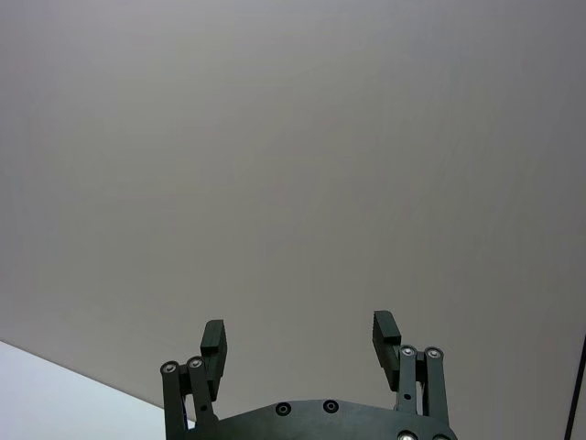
> What is the distance between the camera and the surface at (329, 71)? Measure in m.
0.375 m
> How far does the camera sit from the surface at (573, 81)? Measure in m.
0.301 m
> Say the depth of the surface at (125, 236). Measure in m.
0.485 m
> dist the surface at (314, 323) to the surface at (125, 236)? Measure in m.
0.278 m
> Please tell me the depth of the surface at (490, 71) as seen from the camera. Measure in m.
0.323 m
